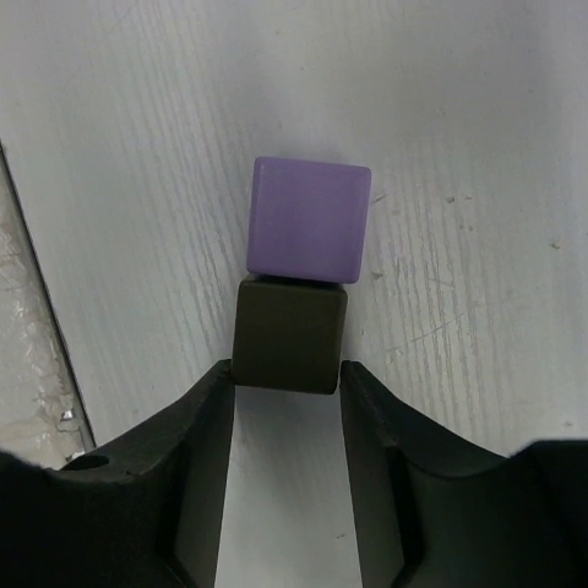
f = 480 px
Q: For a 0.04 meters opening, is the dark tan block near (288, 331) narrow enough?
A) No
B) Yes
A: B)
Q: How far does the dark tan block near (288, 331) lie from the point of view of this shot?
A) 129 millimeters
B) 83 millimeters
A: A)
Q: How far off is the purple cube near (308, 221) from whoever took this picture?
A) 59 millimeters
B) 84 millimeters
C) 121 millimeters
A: C)
